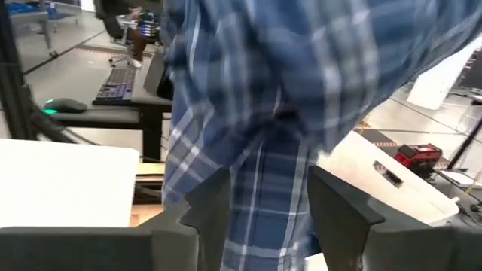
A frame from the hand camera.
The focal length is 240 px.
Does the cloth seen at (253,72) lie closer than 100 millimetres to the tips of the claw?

yes

